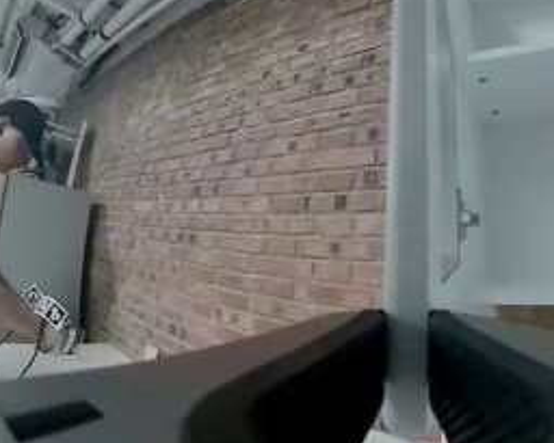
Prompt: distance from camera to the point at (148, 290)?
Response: 150.8 centimeters

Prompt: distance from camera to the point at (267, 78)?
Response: 113.2 centimeters

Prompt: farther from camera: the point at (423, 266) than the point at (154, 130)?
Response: no

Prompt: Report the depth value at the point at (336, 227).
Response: 85.1 centimeters

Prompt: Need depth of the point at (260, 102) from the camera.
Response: 113.4 centimeters

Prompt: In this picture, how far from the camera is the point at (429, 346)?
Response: 10.3 centimeters

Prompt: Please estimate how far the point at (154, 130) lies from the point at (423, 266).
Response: 177.4 centimeters

